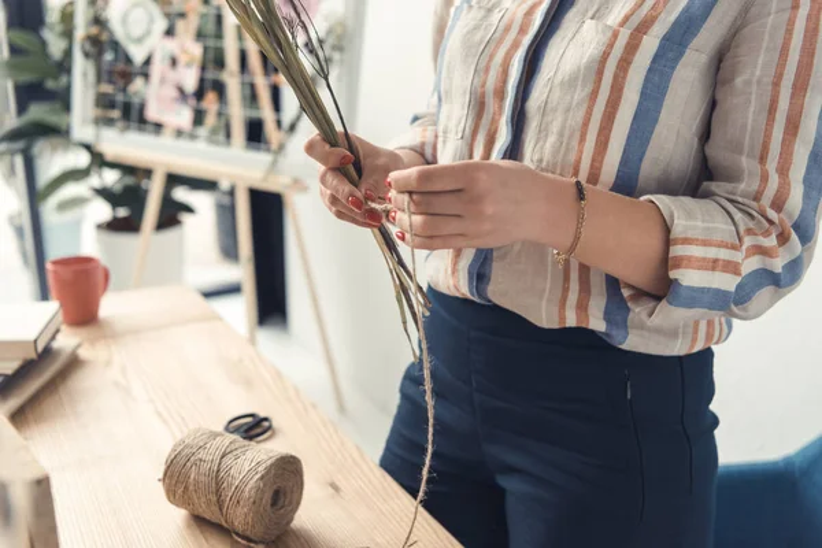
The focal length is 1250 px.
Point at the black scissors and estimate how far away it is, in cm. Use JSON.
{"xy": [250, 426], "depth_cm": 154.4}
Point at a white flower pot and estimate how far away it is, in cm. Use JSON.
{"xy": [155, 259], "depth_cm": 317.1}
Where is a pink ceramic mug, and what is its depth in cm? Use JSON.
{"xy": [77, 287], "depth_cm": 182.6}
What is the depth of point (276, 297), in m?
3.657
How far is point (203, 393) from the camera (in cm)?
164.0
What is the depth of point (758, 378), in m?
1.875
